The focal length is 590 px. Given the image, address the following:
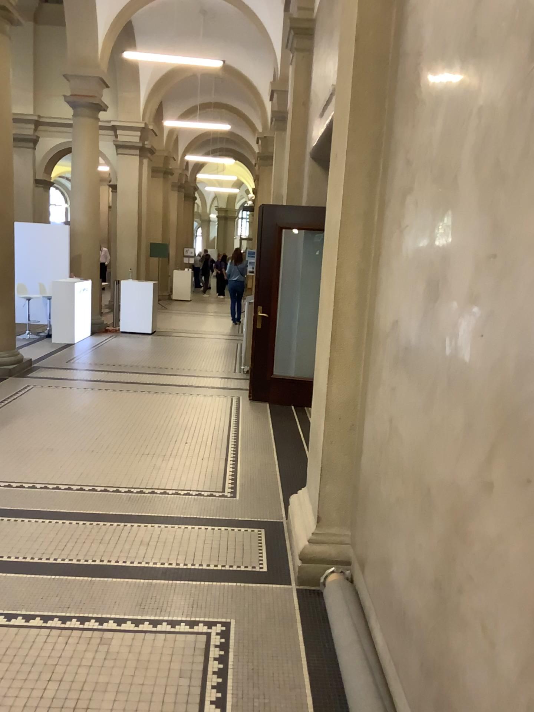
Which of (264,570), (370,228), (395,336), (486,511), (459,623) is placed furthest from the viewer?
(264,570)

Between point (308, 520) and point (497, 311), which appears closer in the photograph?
point (497, 311)

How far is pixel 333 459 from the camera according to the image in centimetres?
311

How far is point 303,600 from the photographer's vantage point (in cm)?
288

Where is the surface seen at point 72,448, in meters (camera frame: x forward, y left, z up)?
(4.67, 1.55, -0.74)

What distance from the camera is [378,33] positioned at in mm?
2697

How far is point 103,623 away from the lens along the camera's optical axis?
2580 mm

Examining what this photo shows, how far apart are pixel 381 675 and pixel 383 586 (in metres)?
0.31

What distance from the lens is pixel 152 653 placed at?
2414 mm

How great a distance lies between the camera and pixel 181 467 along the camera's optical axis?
443cm

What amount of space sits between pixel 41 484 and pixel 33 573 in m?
1.17

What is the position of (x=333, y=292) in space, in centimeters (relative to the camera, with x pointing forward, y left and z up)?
(299, -33, 31)

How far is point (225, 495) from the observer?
158 inches

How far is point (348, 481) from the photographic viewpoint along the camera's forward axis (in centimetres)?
301

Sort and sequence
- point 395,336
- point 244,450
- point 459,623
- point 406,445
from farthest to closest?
point 244,450
point 395,336
point 406,445
point 459,623

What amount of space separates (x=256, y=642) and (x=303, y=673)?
26cm

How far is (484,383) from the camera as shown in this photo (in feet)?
4.89

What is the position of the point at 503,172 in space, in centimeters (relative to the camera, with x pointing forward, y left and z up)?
(141, -56, 43)

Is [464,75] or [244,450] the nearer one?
[464,75]

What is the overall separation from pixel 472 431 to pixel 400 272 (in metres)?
0.93

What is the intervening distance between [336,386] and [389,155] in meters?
1.17

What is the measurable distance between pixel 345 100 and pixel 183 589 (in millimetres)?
2492
